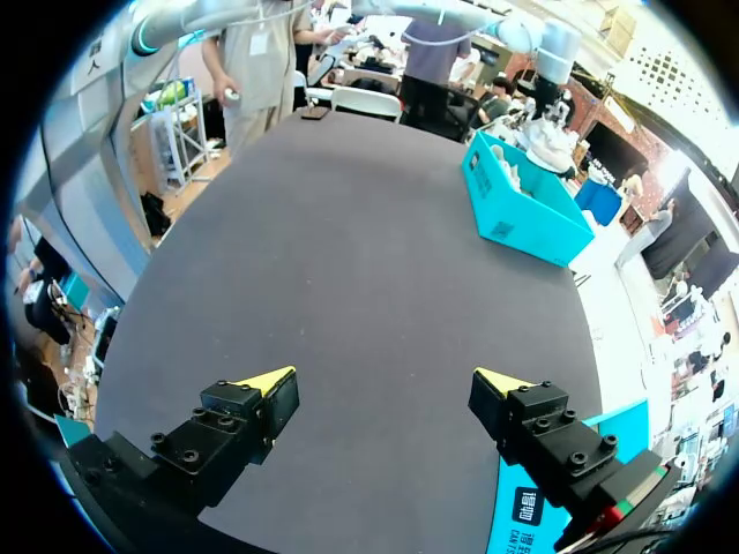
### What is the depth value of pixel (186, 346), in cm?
About 24.8 centimeters.

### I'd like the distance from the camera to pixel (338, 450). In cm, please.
About 23.7 centimeters.

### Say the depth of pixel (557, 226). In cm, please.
About 44.2 centimeters.

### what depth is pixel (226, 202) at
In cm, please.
About 40.5 centimeters.

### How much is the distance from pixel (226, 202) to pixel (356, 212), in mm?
About 277 millimeters.

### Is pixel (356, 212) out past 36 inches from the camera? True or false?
False.

